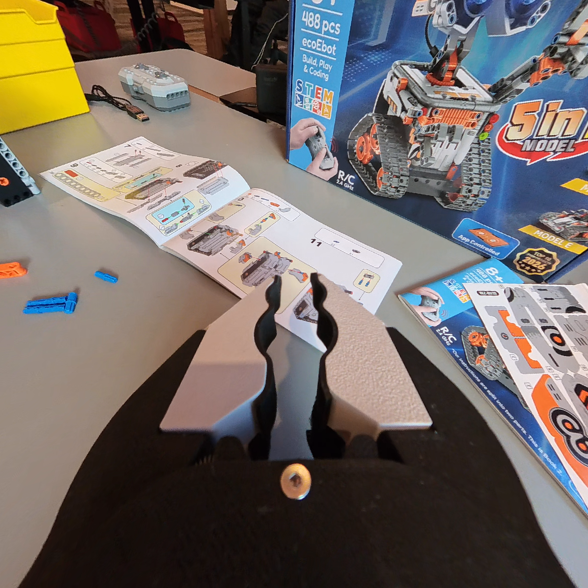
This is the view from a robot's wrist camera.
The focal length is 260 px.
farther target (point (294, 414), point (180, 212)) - point (180, 212)
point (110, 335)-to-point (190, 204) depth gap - 3 inches
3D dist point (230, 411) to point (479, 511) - 2 inches
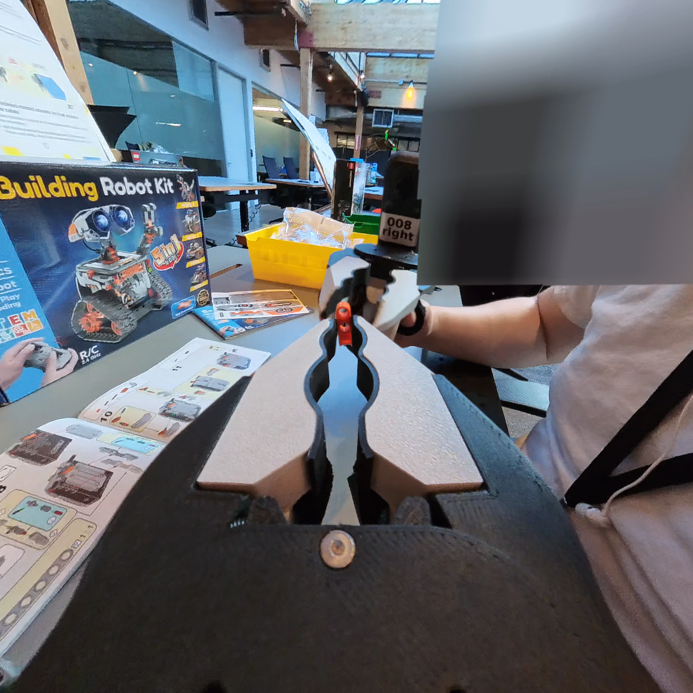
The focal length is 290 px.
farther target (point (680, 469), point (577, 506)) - point (577, 506)
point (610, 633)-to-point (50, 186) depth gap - 10 inches
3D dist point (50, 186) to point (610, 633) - 18 inches
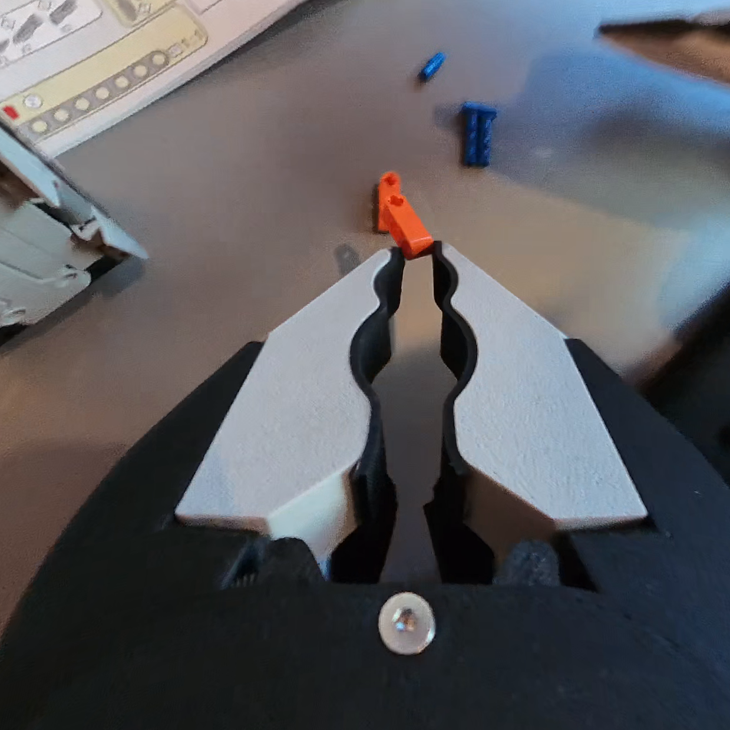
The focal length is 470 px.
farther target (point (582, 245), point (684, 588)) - point (582, 245)
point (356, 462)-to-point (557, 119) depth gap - 5 inches
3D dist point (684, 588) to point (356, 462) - 2 inches
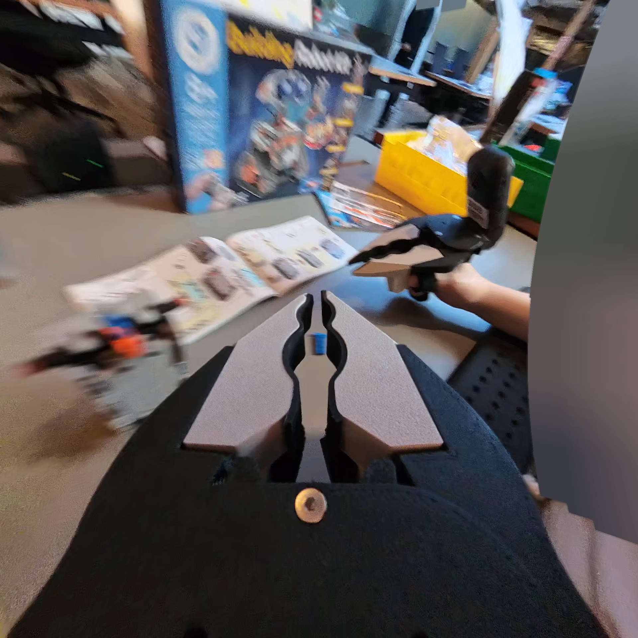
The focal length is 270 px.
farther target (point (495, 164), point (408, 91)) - point (408, 91)
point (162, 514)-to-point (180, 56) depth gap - 9 inches
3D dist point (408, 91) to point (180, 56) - 124 inches
